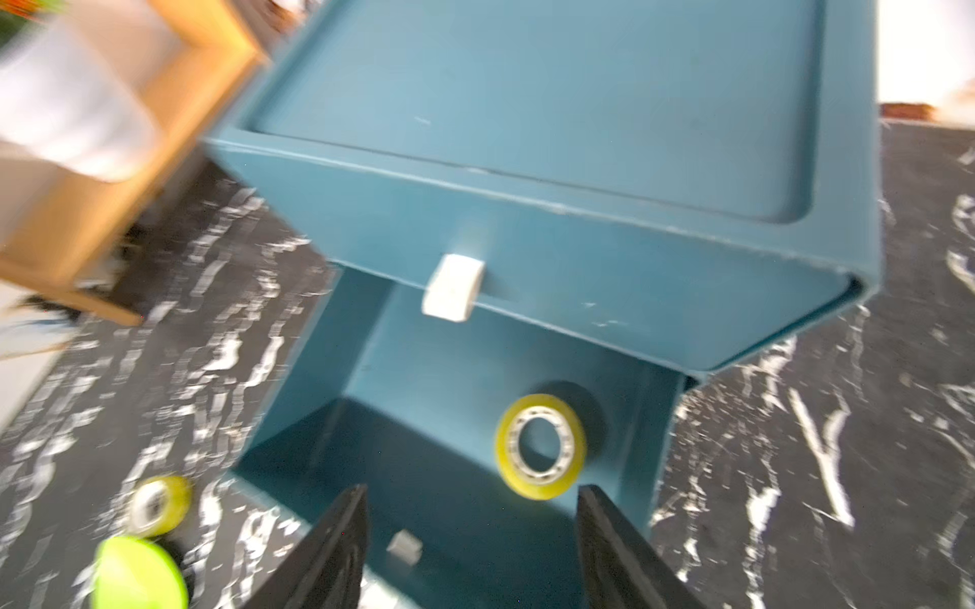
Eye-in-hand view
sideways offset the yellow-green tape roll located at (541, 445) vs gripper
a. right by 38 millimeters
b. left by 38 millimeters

a

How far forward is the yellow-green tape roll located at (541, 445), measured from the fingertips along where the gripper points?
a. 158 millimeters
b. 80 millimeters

b

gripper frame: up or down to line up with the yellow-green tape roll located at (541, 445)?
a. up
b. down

b

